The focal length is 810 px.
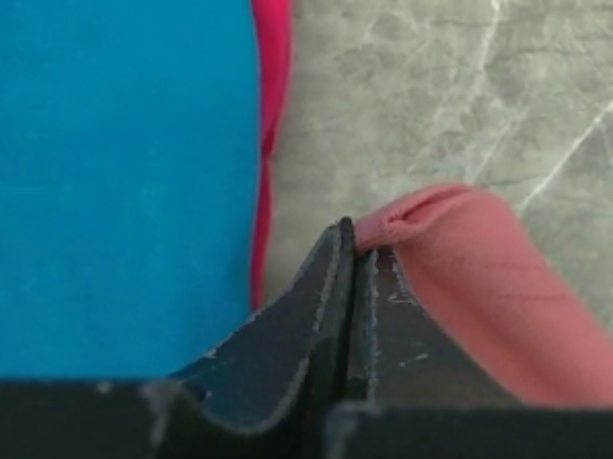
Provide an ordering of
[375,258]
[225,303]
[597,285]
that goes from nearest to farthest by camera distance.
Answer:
1. [375,258]
2. [225,303]
3. [597,285]

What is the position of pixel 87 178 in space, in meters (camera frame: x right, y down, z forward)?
(-0.054, -0.013, 0.207)

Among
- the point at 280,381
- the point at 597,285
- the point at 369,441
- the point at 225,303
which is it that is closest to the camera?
the point at 369,441

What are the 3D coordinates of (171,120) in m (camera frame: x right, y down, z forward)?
(-0.035, -0.029, 0.212)

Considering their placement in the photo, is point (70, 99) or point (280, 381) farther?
point (70, 99)

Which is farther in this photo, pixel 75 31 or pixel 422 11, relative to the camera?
pixel 422 11

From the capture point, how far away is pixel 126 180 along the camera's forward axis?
20.8 centimetres

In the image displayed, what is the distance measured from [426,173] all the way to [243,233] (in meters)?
0.118

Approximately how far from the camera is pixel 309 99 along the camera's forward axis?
0.310m

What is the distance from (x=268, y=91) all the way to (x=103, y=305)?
83 mm

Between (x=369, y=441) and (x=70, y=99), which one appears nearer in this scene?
(x=369, y=441)

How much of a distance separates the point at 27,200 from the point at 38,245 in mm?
12

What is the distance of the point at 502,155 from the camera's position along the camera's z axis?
31.4 centimetres

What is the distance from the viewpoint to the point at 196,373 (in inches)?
3.40

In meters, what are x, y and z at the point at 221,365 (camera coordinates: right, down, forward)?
(-0.009, 0.014, 0.089)

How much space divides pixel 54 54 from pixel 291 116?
0.364ft

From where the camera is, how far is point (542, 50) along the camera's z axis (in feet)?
1.055

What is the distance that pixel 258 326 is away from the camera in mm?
100

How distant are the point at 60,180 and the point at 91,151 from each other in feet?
0.034

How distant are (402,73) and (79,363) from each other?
0.175 m

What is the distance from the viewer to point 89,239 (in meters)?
0.203

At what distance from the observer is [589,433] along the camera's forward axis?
0.107ft

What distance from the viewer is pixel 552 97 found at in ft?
1.047
